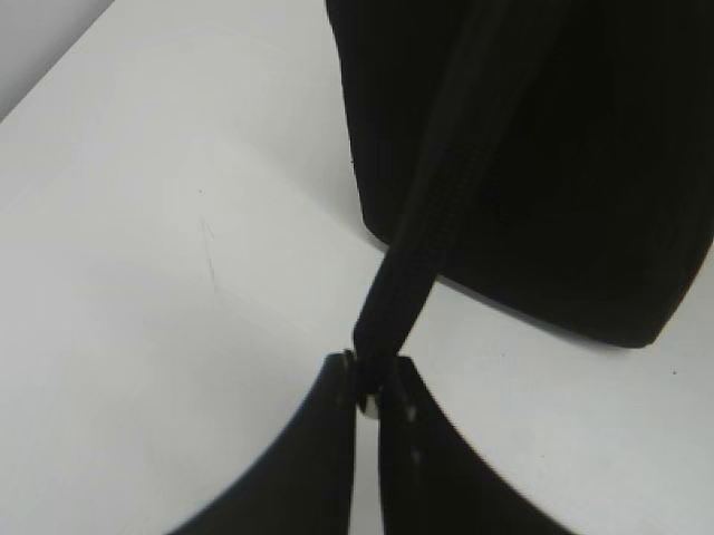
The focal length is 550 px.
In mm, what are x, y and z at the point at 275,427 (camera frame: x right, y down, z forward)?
(-40, 81, 254)

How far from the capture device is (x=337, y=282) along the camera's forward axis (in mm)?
274

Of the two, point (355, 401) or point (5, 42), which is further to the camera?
point (5, 42)

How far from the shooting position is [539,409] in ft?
0.753

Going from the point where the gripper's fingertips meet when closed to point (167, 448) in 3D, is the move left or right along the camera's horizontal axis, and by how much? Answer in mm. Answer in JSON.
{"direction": "left", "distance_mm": 94}

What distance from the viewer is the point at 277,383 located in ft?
0.853

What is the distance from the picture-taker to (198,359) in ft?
0.901

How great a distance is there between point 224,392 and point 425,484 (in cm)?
20.9

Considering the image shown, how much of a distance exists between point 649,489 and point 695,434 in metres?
0.028

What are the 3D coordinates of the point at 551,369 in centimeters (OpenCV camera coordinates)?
(8.2, 5.0, 23.6)

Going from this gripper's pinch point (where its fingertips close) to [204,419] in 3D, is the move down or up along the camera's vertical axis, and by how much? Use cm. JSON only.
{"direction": "down", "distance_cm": 4.8}

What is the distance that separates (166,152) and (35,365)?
0.140m

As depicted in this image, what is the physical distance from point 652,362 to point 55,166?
354 mm

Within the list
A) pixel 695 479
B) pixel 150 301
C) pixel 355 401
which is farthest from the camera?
pixel 150 301

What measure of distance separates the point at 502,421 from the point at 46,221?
288 mm

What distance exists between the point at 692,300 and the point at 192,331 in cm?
23.2

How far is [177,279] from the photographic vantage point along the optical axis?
0.970 feet

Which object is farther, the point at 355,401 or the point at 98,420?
the point at 98,420

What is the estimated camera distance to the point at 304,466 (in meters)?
0.077

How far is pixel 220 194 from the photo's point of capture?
1.026 ft

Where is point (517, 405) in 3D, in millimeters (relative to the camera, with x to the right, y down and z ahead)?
(66, 65, 232)

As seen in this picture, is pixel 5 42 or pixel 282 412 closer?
pixel 282 412

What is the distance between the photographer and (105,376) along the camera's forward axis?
285mm

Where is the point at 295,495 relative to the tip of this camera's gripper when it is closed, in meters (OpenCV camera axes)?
(-0.010, -0.002, -0.051)

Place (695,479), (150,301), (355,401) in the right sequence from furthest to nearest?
(150,301) > (695,479) > (355,401)

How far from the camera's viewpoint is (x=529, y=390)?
234 millimetres

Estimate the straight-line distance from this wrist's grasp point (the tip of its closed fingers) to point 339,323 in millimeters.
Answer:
146
